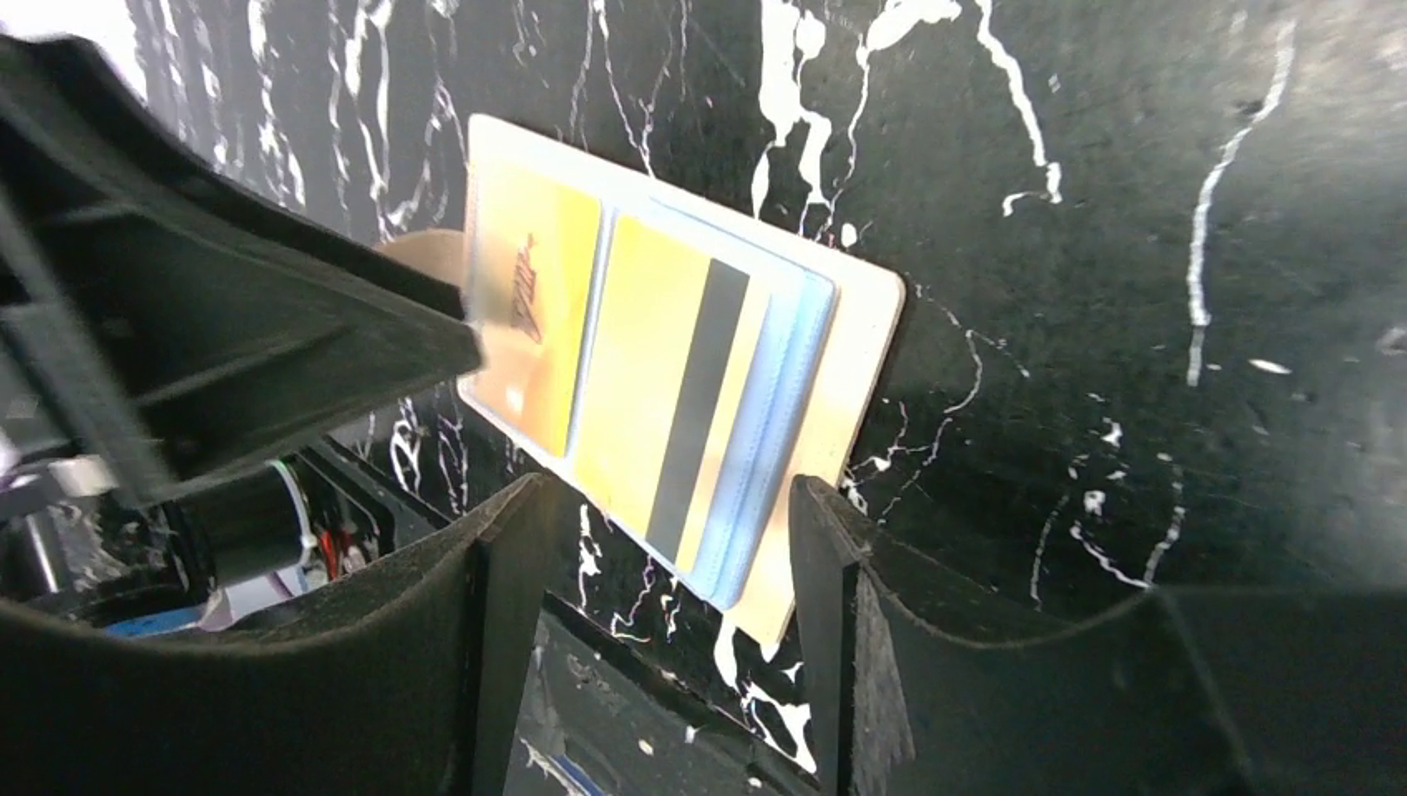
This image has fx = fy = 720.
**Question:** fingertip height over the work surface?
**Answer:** 1.7 inches

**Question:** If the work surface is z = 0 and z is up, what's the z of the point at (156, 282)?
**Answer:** 4.1 inches

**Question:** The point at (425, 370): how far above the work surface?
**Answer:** 2.0 inches

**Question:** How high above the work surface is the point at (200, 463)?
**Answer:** 4.1 inches

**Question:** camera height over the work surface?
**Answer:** 5.6 inches

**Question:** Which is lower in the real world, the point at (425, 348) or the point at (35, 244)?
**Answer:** the point at (425, 348)

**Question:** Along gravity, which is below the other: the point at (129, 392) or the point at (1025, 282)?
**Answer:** the point at (1025, 282)

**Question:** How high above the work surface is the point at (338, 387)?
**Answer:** 2.8 inches

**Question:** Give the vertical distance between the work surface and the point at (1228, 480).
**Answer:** 0.0 inches

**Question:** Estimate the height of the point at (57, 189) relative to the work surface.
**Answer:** 4.6 inches

